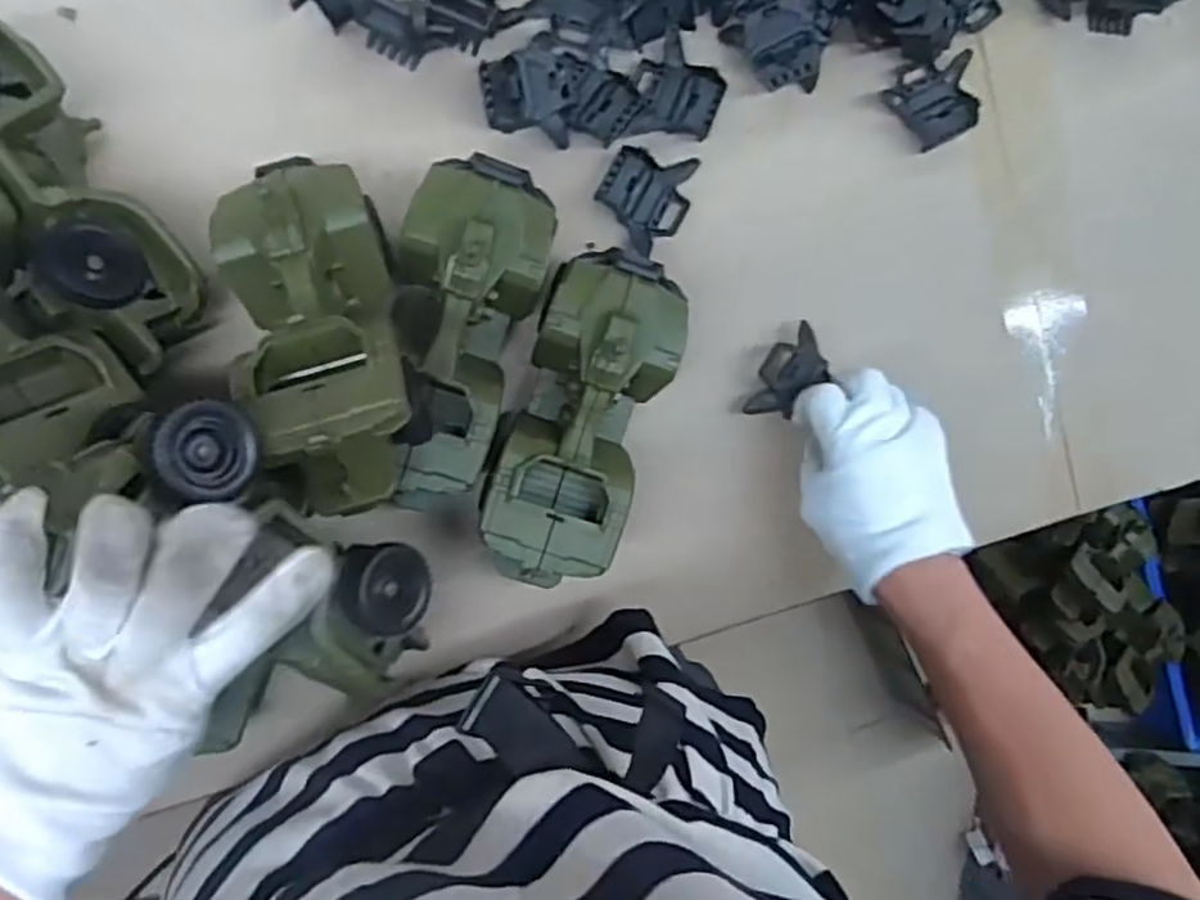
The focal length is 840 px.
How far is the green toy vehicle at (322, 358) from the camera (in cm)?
42.6
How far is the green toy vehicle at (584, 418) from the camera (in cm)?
49.1
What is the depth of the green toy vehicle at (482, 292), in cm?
47.9
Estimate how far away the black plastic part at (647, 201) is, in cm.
52.4
